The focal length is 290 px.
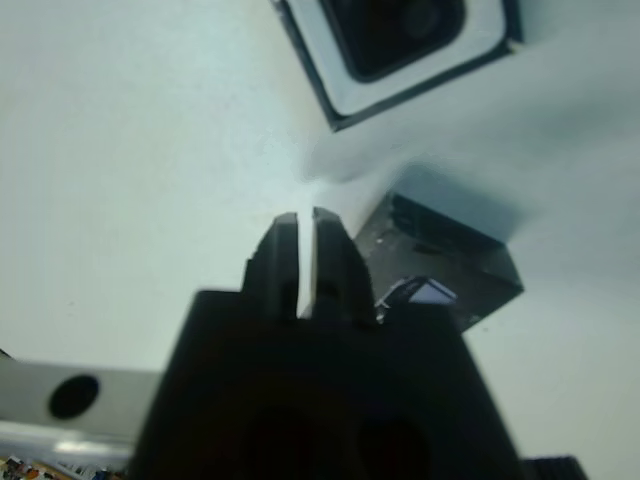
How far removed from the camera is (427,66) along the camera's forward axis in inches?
2.96

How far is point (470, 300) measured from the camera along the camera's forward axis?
4.29 inches

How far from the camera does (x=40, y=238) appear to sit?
201mm

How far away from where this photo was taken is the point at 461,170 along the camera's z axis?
0.365 ft

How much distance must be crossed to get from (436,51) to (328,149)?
0.05 m

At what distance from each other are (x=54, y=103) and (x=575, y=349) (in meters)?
0.29

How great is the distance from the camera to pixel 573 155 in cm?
10.0

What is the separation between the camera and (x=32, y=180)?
0.17 m

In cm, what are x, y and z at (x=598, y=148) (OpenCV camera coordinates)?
(9.9, -3.1, 9.6)

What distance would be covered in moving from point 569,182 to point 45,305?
0.37 m

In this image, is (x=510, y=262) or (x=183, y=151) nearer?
(x=510, y=262)

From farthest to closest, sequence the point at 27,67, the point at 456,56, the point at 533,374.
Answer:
1. the point at 533,374
2. the point at 27,67
3. the point at 456,56

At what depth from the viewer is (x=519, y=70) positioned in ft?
0.29

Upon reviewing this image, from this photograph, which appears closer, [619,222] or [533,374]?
[619,222]

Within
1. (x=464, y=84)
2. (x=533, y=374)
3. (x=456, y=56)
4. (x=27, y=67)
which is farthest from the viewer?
(x=533, y=374)

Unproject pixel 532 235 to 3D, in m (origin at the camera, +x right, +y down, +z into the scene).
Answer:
(0.094, -0.003, 0.121)

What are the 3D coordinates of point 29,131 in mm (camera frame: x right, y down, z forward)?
(-141, -57, 147)

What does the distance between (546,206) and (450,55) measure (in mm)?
76

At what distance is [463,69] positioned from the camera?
7.4cm

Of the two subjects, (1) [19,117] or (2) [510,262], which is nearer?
(2) [510,262]

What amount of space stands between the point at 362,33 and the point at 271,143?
0.194ft

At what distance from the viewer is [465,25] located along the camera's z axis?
68mm

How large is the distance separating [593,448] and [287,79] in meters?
0.34
